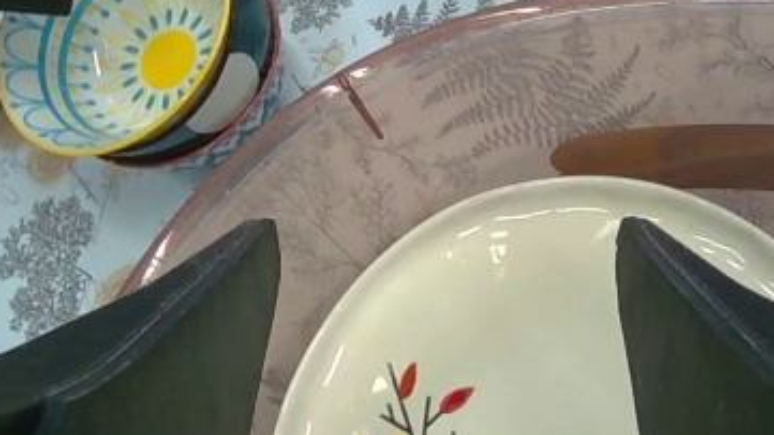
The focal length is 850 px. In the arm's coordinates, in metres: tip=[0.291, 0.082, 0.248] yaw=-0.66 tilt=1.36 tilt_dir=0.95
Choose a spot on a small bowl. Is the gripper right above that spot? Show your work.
Small bowl: at (97, 80)
Where the gripper would land: (539, 399)
Offset right in the image: about -0.212 m
Offset up in the image: about 0.161 m
Image right, in the arm's axes = (cos(yaw), sin(yaw)) = (cos(-0.66), sin(-0.66)) = (0.790, -0.613)
Image up, in the arm's axes = (-sin(yaw), cos(yaw)) = (0.613, 0.790)
Move = offset right * image right + offset up * image up = -0.212 * (0.790, -0.613) + 0.161 * (0.613, 0.790) = (-0.069, 0.257) m
Target = tip + move = (0.291, 0.082) + (-0.069, 0.257) = (0.222, 0.339) m
Length of the move = sqrt((-0.069)^2 + 0.257^2) = 0.266 m
Lined up (within 0.02 m)? 0.266 >= 0.02, so no
